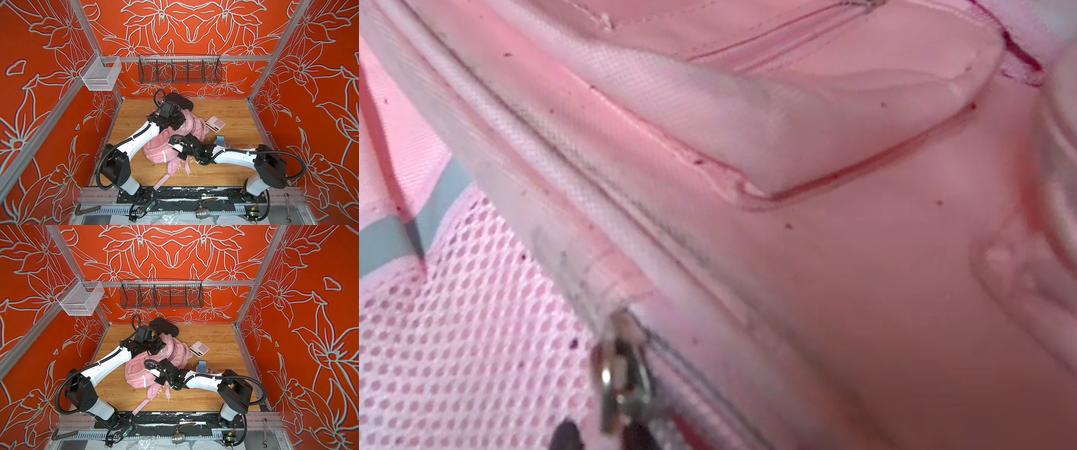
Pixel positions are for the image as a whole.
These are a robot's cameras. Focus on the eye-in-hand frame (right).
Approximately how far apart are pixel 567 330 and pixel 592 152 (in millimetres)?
32

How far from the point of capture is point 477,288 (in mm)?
122

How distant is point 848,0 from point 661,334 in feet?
0.418

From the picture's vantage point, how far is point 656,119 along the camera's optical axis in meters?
0.120

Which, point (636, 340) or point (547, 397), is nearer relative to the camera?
point (636, 340)

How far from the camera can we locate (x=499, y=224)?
12.3 centimetres

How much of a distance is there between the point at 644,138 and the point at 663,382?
0.046 m

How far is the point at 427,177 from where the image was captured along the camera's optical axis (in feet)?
0.428

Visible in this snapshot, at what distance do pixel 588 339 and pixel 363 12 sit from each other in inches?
3.50

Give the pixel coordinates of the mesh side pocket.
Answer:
(417, 424)

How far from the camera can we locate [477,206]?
12.4 centimetres

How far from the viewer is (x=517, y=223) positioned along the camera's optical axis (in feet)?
0.358

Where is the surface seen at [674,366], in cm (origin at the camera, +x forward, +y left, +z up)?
(9.7, 0.8, -1.9)

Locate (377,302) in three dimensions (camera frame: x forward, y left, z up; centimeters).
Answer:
(12.4, 7.3, -1.6)

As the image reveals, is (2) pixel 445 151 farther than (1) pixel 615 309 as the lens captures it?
Yes

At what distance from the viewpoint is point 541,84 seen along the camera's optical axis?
0.388ft

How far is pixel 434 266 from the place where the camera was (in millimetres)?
125

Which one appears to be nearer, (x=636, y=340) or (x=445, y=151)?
(x=636, y=340)
